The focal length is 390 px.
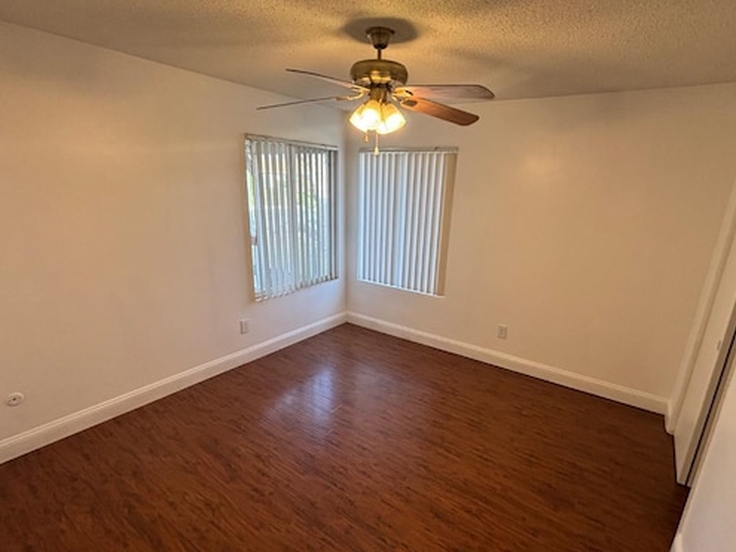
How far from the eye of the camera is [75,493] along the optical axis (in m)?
2.09

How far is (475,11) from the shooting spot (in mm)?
1588

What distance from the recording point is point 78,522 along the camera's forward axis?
6.24ft

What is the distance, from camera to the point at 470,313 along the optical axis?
3680 millimetres

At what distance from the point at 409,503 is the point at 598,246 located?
7.59 feet

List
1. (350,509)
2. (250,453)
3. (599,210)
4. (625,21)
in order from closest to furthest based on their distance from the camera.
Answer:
(625,21)
(350,509)
(250,453)
(599,210)

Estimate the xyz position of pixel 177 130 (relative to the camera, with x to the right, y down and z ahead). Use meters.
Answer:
(-1.28, -0.98, 2.81)

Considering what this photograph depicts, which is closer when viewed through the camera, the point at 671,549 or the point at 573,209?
the point at 671,549

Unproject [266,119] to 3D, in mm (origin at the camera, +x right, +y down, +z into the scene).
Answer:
(-809, -1255, 3326)

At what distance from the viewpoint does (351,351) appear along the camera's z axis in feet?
12.7

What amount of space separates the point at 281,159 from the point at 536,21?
7.70ft

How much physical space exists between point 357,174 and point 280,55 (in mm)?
1911

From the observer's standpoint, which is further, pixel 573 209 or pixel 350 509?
pixel 573 209

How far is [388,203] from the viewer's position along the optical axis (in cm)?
401

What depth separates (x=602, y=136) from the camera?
2.82 m

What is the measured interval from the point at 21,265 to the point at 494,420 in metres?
3.08

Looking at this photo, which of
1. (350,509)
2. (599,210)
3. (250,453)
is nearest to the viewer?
(350,509)

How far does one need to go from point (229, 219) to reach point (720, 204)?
347cm

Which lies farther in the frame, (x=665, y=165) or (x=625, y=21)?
(x=665, y=165)

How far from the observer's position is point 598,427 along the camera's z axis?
2667 mm

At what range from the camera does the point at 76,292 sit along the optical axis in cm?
249

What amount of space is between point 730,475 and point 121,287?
3290mm

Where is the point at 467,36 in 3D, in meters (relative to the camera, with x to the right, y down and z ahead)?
(0.47, -1.10, 1.86)
